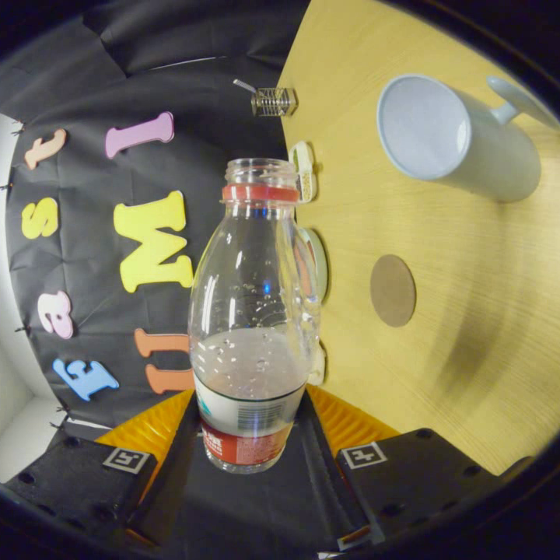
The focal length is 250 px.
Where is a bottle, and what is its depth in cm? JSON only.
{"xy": [256, 296], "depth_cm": 9.1}
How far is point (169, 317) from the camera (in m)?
0.87
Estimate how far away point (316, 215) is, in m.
0.58
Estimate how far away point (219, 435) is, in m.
0.11
